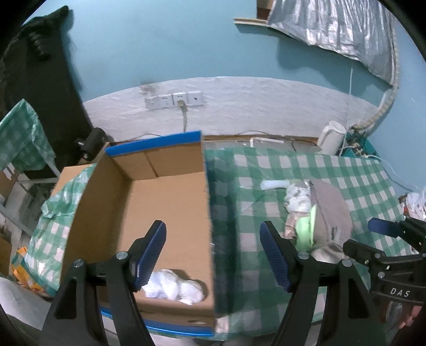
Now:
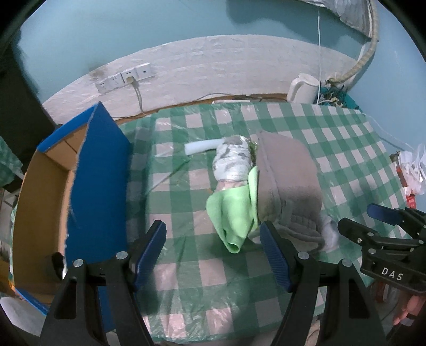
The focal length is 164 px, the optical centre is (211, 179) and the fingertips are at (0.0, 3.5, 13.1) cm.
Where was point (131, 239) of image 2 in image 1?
[220, 252]
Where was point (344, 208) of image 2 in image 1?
[363, 238]
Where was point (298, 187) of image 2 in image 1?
[338, 219]
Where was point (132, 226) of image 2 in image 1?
[221, 242]
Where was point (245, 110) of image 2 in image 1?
[300, 158]
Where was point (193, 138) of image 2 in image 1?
[265, 177]
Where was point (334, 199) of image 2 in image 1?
[355, 230]
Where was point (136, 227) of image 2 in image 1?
[225, 243]
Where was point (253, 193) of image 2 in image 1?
[312, 222]
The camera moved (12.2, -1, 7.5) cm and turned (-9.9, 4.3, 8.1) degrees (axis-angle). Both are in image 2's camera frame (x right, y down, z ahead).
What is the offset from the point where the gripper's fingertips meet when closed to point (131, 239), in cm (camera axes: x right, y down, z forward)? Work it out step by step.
In image 1: (220, 252)
Lens distortion: too large to triangulate
Depth ≈ 20.1 cm
Right of the camera ≈ -11.3 cm
Down from the camera ≈ 8.5 cm
From the fingertips = (right, down, depth) - fingertips = (-11.3, 8.5, 20.1) - (0.0, 3.5, 13.1) = (-11.3, 5.0, 7.0) cm
Between the fingers? no
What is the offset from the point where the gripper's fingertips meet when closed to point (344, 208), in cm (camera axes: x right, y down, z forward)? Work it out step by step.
In image 1: (363, 238)
Lens distortion: too large to triangulate
Depth ≈ 21.6 cm
Right of the camera ≈ 23.7 cm
Down from the camera ≈ 5.2 cm
From the fingertips = (right, down, depth) - fingertips = (23.7, 5.2, 21.6) - (0.0, 3.5, 13.1) = (23.7, 1.7, 8.5) cm
Between the fingers? no
